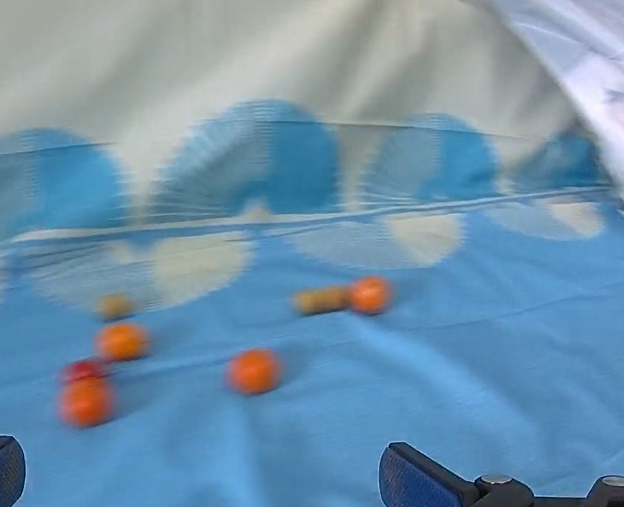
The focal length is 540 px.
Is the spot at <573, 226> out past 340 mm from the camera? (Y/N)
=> Y
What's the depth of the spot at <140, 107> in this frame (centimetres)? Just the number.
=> 62.8
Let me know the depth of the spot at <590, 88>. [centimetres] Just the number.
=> 73.3
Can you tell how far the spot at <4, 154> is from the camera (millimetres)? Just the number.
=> 568
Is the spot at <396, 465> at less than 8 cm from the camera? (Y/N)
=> N
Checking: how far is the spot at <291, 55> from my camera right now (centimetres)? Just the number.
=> 66.7
